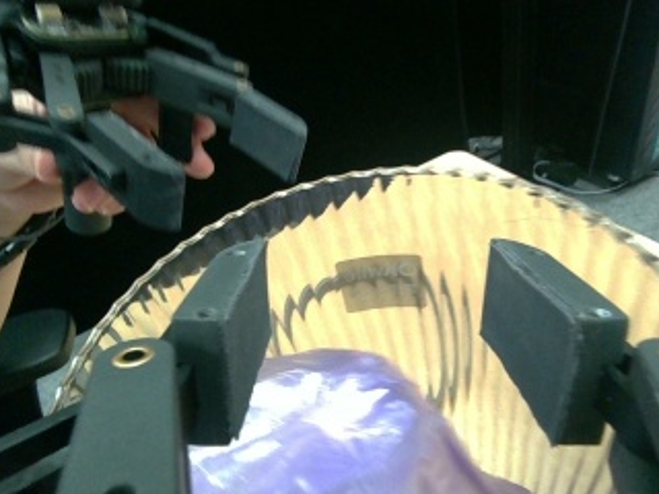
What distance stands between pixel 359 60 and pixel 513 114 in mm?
621

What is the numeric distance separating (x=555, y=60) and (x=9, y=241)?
4.981 feet

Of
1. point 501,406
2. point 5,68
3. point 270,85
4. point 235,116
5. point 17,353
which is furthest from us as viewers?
point 270,85

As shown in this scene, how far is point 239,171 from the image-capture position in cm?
128.7

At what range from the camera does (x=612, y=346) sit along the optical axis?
0.068m

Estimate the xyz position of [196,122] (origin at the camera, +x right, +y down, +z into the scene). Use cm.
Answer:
(-6.2, -5.9, 21.2)

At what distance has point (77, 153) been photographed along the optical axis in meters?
0.146

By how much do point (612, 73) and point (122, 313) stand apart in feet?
4.895

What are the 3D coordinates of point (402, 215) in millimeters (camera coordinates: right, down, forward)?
(37, -16, 228)

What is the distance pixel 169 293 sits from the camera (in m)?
0.208

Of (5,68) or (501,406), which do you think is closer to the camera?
(5,68)

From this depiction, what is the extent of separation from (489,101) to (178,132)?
5.229 feet

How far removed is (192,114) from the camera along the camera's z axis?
0.208 metres

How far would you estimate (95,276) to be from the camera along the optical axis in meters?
1.250

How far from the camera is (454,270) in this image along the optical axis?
0.739ft

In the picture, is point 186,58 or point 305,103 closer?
point 186,58

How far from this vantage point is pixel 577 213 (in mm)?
171

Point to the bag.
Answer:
(338,433)
